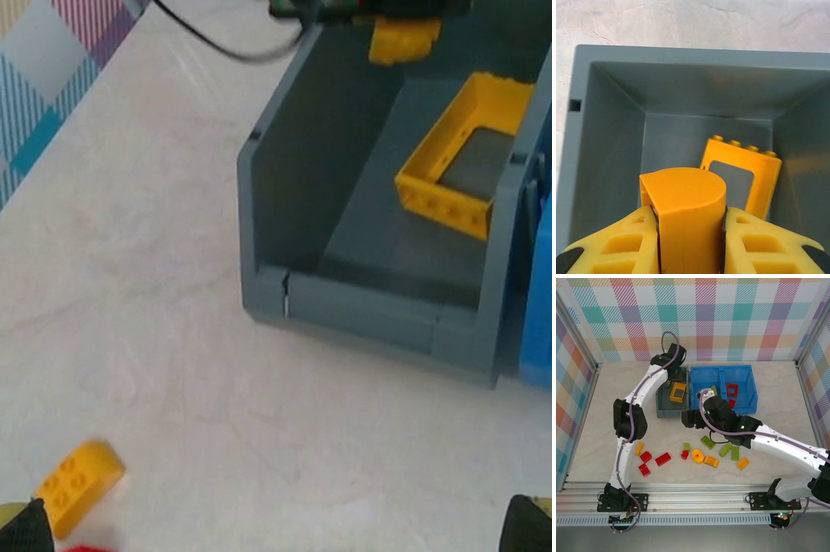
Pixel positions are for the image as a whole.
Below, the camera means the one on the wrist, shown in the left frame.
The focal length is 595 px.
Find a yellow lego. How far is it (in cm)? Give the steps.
Position in the image: (77, 484)
Opposite edges: (57, 467), (96, 503)
Size in pixels = √((96 − 57)² + (503 − 467)²) = 53 px
Actual size ≈ 3.5 cm
Depth = focal length × actual size / size in pixels = 595 × 3.5 / 53 = 39.3 cm
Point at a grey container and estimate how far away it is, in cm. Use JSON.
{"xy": [371, 307], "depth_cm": 31.8}
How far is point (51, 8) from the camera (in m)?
0.67
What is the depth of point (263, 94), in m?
0.53
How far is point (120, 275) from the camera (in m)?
0.49
